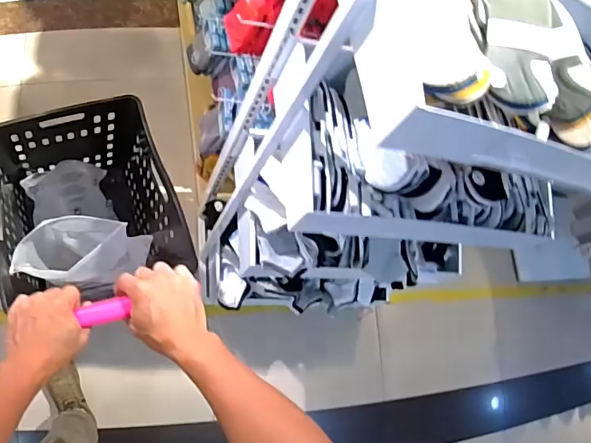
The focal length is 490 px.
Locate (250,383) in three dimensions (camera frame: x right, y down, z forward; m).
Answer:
(-0.042, 0.162, 0.473)

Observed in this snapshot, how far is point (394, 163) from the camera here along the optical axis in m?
0.756

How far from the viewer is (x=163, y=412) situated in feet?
4.409

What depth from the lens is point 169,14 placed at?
2034 mm

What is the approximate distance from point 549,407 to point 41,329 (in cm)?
256.1

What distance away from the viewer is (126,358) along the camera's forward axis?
6.050 ft

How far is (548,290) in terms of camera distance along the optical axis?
2380mm

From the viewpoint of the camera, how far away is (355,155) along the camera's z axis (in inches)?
31.60

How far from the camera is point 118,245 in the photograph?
96.4 cm

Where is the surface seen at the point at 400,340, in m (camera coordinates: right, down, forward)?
(0.420, 0.439, 1.841)

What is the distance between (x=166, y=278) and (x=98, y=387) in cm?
98.1

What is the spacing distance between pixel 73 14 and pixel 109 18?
0.536 ft

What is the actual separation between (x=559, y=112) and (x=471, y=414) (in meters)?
1.805

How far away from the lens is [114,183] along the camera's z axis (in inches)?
58.71

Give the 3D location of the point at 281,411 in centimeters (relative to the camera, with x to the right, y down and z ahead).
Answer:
(-0.9, 18.0, 44.6)

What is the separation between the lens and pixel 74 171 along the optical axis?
1313 millimetres
